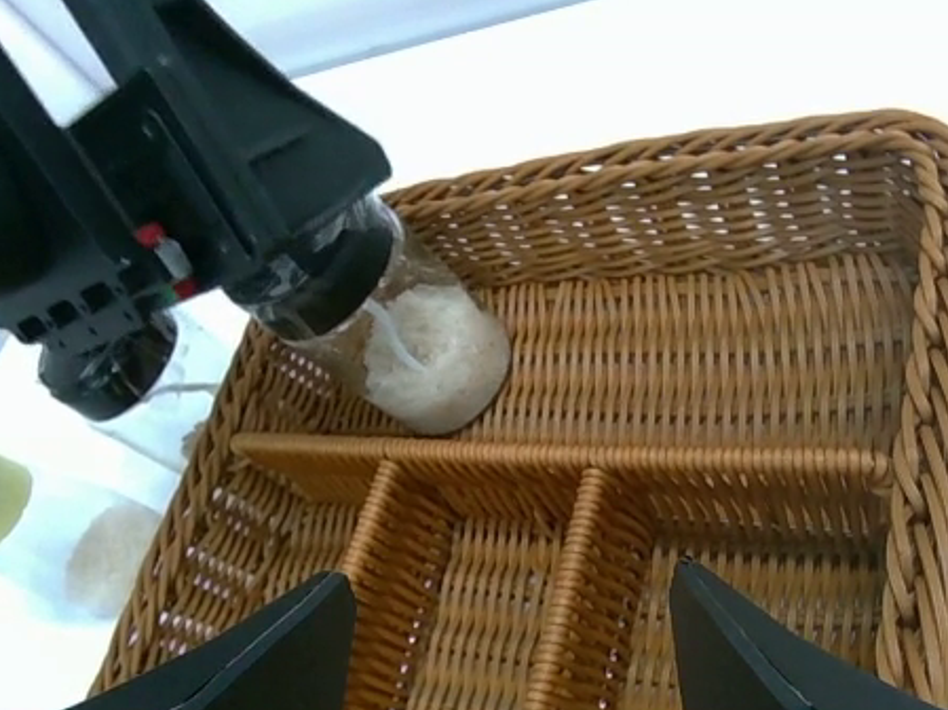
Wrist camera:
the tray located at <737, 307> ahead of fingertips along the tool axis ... 17.6 cm
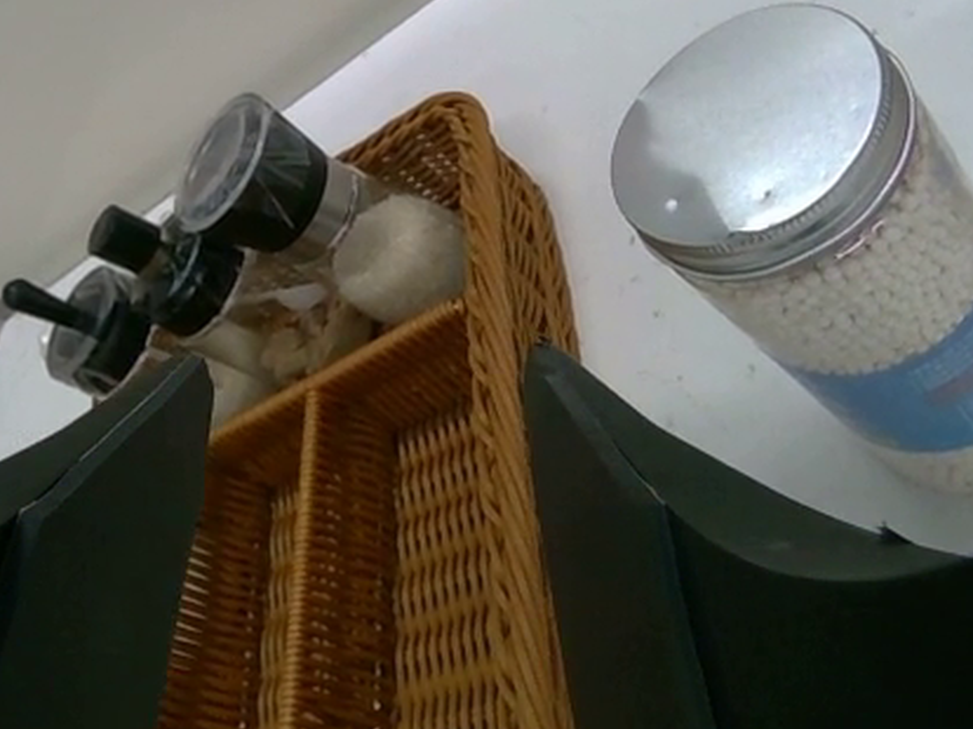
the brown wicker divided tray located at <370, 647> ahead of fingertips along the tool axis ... 3.0 cm
